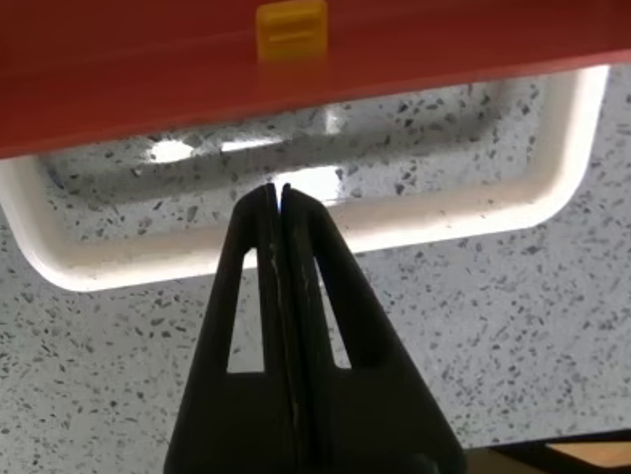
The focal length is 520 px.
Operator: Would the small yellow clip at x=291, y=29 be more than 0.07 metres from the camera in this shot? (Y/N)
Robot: Y.
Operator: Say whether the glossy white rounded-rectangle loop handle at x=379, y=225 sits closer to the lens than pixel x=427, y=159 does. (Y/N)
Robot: Y.
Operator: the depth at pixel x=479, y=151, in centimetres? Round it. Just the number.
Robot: 18
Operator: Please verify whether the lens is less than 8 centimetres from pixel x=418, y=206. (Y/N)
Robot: N.
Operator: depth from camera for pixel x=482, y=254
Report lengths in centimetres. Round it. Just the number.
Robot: 20
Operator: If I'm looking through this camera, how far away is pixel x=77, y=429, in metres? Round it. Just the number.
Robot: 0.21
